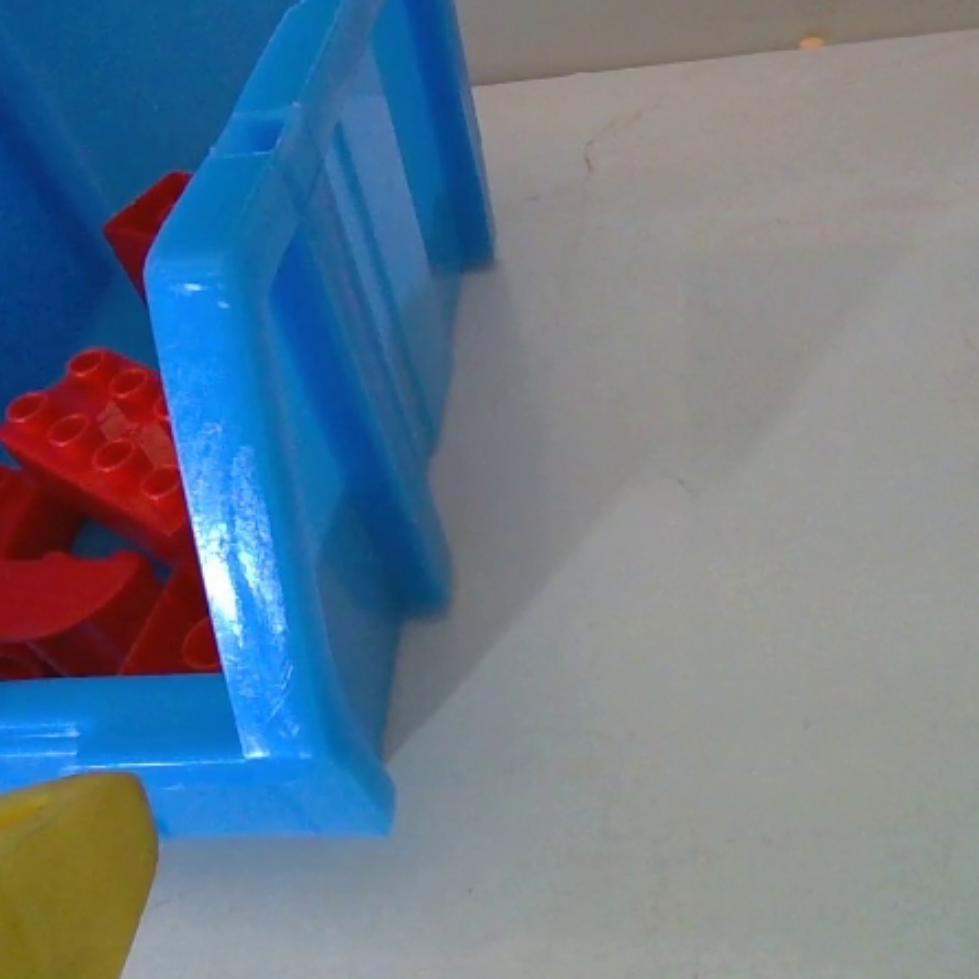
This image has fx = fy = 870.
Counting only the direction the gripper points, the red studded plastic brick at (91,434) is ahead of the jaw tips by 9.9 cm.
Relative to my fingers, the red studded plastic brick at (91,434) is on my left.
